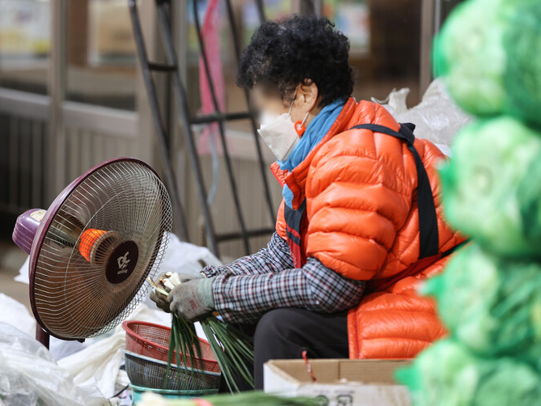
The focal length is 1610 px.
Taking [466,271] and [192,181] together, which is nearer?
[466,271]

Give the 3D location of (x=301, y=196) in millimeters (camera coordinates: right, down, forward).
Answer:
(80, -18, 4187)

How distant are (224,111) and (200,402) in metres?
6.67

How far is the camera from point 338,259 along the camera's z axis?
3.74 m

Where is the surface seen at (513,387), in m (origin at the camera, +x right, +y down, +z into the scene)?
(0.35, 0.26, 2.28)

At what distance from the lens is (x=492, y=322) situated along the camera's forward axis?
2320 millimetres

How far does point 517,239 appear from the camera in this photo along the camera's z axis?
2.25 m

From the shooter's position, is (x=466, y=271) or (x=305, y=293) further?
(x=305, y=293)

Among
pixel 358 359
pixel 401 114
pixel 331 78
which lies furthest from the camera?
pixel 401 114

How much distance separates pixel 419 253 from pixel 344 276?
1.07ft

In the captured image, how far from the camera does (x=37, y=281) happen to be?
4086 mm

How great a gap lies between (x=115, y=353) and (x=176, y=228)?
393cm

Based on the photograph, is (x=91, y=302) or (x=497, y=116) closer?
(x=497, y=116)

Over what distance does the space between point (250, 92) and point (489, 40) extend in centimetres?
620

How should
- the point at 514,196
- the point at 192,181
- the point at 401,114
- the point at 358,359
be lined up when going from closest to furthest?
the point at 514,196
the point at 358,359
the point at 401,114
the point at 192,181

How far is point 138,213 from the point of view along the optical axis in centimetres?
463

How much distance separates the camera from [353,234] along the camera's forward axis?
3727mm

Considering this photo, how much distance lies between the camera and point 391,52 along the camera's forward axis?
8.16 m

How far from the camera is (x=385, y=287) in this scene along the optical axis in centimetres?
411

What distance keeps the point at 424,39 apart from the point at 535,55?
5549mm

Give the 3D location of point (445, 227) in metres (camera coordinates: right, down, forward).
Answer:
(0.44, 0.06, 4.07)

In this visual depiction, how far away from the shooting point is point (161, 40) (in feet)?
32.3

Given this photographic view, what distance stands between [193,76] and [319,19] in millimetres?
5506
